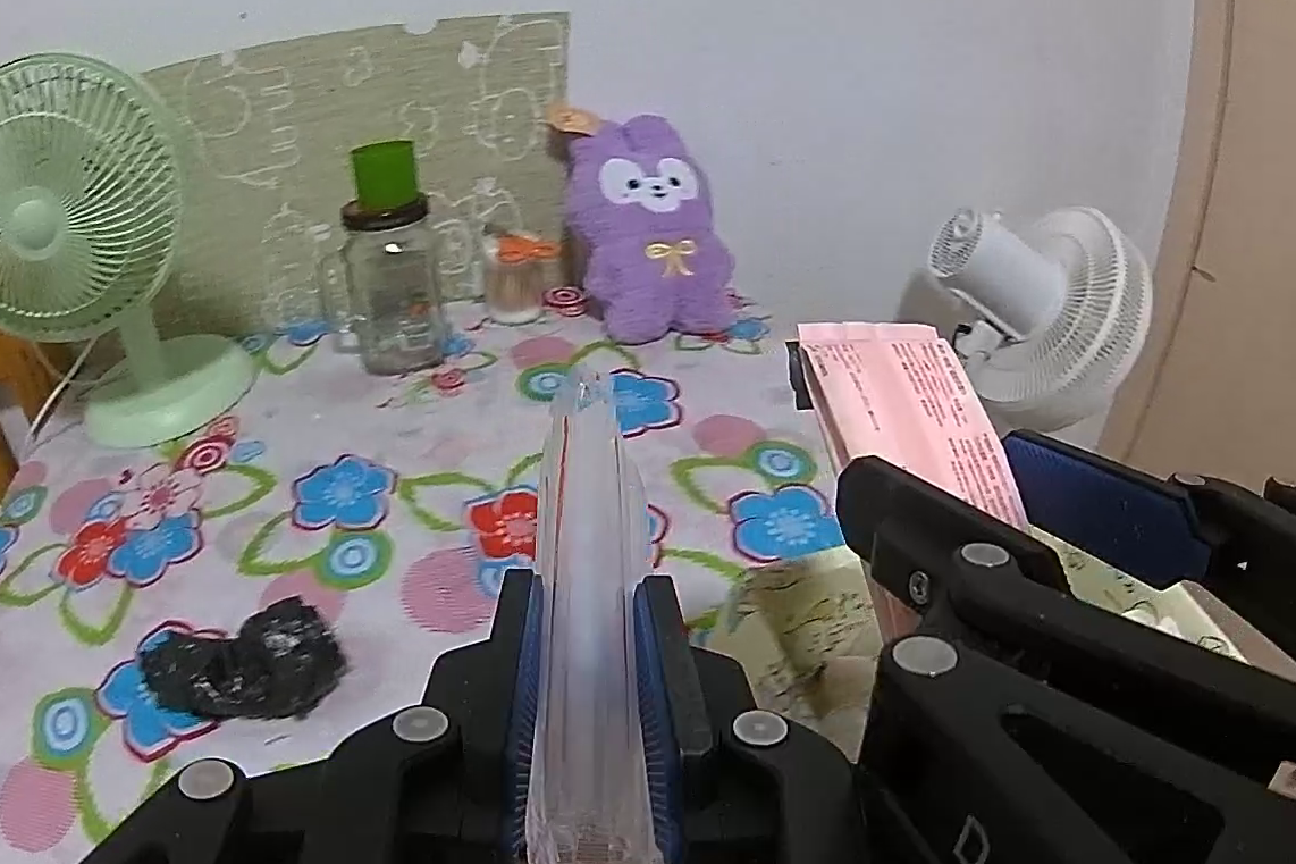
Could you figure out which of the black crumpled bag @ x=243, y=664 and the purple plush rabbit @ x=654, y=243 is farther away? the purple plush rabbit
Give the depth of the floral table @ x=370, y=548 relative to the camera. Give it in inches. 15.6 inches
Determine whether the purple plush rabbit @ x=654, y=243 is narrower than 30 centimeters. yep
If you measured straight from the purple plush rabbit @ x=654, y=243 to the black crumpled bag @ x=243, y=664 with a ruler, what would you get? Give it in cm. 45.4 centimeters
